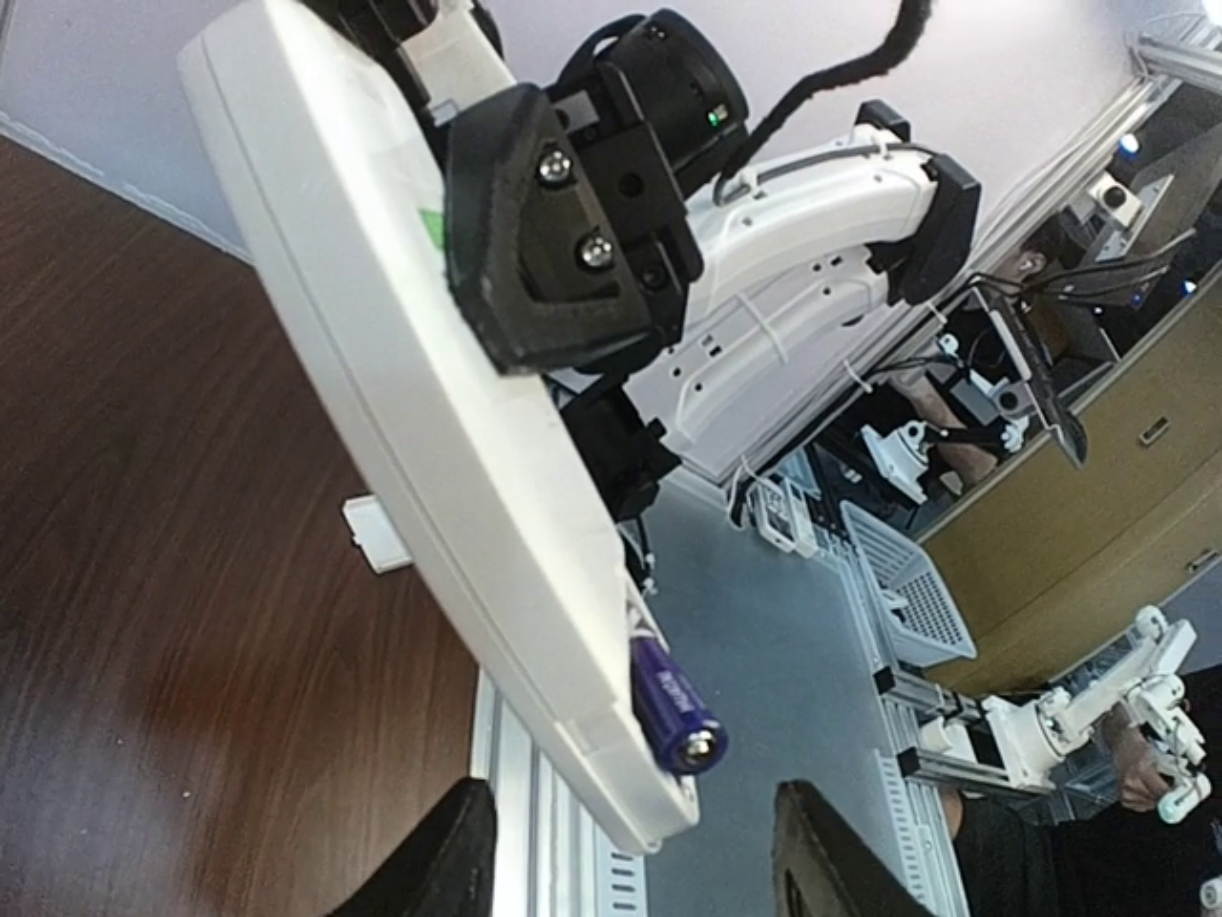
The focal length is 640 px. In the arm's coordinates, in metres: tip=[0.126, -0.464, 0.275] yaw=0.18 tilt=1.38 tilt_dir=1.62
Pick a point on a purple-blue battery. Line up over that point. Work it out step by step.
Purple-blue battery: at (690, 740)
Spot straight below the gripper: (634, 811)
Offset right in the picture ≈ -0.003 m
Offset up in the picture ≈ 0.005 m
Picture right, in the arm's axes = (cos(yaw), sin(yaw)) = (cos(0.18), sin(0.18)) = (0.984, 0.179)
Picture up, in the arm's axes = (-sin(yaw), cos(yaw)) = (-0.179, 0.984)
Move = offset right × picture right + offset up × picture up = -0.003 × (0.984, 0.179) + 0.005 × (-0.179, 0.984) = (-0.004, 0.004) m
Goal = tip + move = (0.126, -0.464) + (-0.004, 0.004) = (0.122, -0.460) m
Distance to move = √((-0.004)² + 0.004²) = 0.006 m
Lined up to begin with (within 0.02 m)? 0.006 < 0.02, so yes
